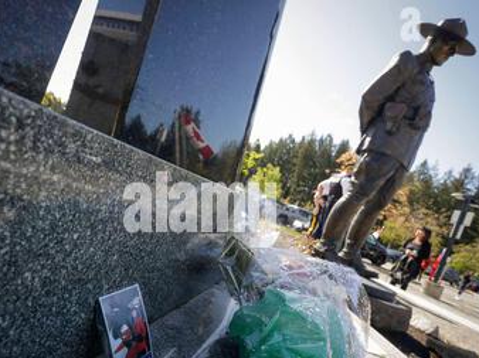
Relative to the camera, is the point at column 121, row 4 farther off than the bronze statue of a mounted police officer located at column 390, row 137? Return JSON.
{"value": false}
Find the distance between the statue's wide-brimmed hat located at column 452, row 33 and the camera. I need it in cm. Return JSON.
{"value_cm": 260.5}
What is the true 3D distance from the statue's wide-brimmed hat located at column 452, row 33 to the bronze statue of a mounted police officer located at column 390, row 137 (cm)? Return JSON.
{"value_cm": 75.8}
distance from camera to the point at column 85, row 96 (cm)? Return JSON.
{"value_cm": 106.4}
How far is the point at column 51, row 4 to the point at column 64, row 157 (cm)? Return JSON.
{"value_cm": 32.2}
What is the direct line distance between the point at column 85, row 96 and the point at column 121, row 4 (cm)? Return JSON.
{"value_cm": 26.5}
